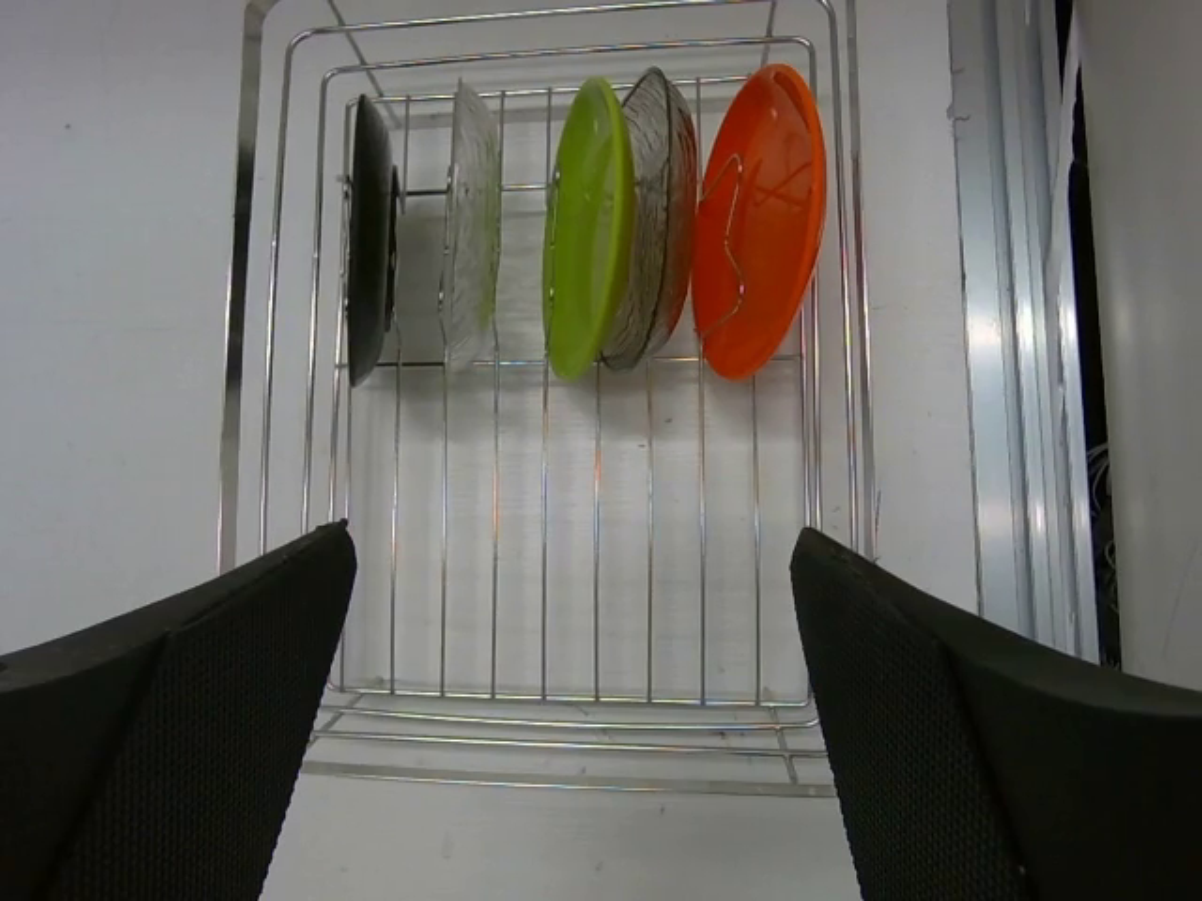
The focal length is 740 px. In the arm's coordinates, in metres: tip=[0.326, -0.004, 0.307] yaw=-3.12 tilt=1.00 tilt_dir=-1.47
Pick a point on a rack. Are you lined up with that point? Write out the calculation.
Rack: at (570, 620)
Going straight down, the gripper lands at: (651, 542)
Error right in the image ≈ -0.049 m
Error up in the image ≈ -0.047 m
Image right, in the arm's axes = (cos(yaw), sin(yaw)) = (cos(-3.12), sin(-3.12)) = (-1.000, -0.022)
Image up, in the arm's axes = (-sin(yaw), cos(yaw)) = (0.022, -1.000)
Move = error right × image right + error up × image up = -0.049 × (-1.000, -0.022) + (-0.047) × (0.022, -1.000) = (0.048, 0.048) m
Goal = tip + move = (0.326, -0.004) + (0.048, 0.048) = (0.374, 0.044) m
Distance to move = √(0.048² + 0.048²) = 0.068 m
Lined up (within 0.02 m)? 0.068 ≥ 0.02, so no
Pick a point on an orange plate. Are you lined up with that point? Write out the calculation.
Orange plate: at (765, 173)
Going straight down, the gripper lands at: (651, 542)
Error right in the image ≈ 0.059 m
Error up in the image ≈ 0.173 m
Image right, in the arm's axes = (cos(yaw), sin(yaw)) = (cos(-3.12), sin(-3.12)) = (-1.000, -0.022)
Image up, in the arm's axes = (-sin(yaw), cos(yaw)) = (0.022, -1.000)
Move = error right × image right + error up × image up = 0.059 × (-1.000, -0.022) + 0.173 × (0.022, -1.000) = (-0.055, -0.174) m
Goal = tip + move = (0.326, -0.004) + (-0.055, -0.174) = (0.271, -0.178) m
Distance to move = √((-0.055)² + (-0.174)²) = 0.182 m
Lined up (within 0.02 m)? 0.182 ≥ 0.02, so no
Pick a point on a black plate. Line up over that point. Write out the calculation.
Black plate: at (372, 186)
Going straight down, the gripper lands at: (651, 542)
Error right in the image ≈ -0.123 m
Error up in the image ≈ 0.165 m
Image right, in the arm's axes = (cos(yaw), sin(yaw)) = (cos(-3.12), sin(-3.12)) = (-1.000, -0.022)
Image up, in the arm's axes = (-sin(yaw), cos(yaw)) = (0.022, -1.000)
Move = error right × image right + error up × image up = -0.123 × (-1.000, -0.022) + 0.165 × (0.022, -1.000) = (0.127, -0.162) m
Goal = tip + move = (0.326, -0.004) + (0.127, -0.162) = (0.453, -0.166) m
Distance to move = √(0.127² + (-0.162)²) = 0.206 m
Lined up already (within 0.02 m)? 0.206 ≥ 0.02, so no
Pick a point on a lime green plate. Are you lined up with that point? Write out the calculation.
Lime green plate: at (590, 201)
Going straight down, the gripper lands at: (651, 542)
Error right in the image ≈ -0.023 m
Error up in the image ≈ 0.160 m
Image right, in the arm's axes = (cos(yaw), sin(yaw)) = (cos(-3.12), sin(-3.12)) = (-1.000, -0.022)
Image up, in the arm's axes = (-sin(yaw), cos(yaw)) = (0.022, -1.000)
Move = error right × image right + error up × image up = -0.023 × (-1.000, -0.022) + 0.160 × (0.022, -1.000) = (0.027, -0.159) m
Goal = tip + move = (0.326, -0.004) + (0.027, -0.159) = (0.353, -0.163) m
Distance to move = √(0.027² + (-0.159)²) = 0.161 m
Lined up (within 0.02 m)? 0.161 ≥ 0.02, so no
